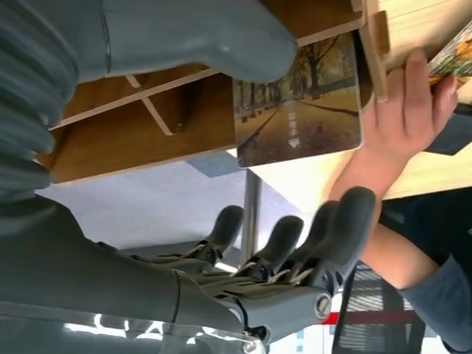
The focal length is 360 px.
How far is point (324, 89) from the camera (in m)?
0.13
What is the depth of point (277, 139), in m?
0.13
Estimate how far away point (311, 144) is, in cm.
12.8
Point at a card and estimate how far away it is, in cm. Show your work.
Position in the image: (297, 111)
Edges: (234, 110), (358, 89)
Apparent span = sqrt((358 - 234)**2 + (110 - 89)**2) = 126 px
Real span ~ 4.9 cm
Distance from the camera = focal length * real span / apparent span = 360 * 4.9 / 126 = 14.0 cm
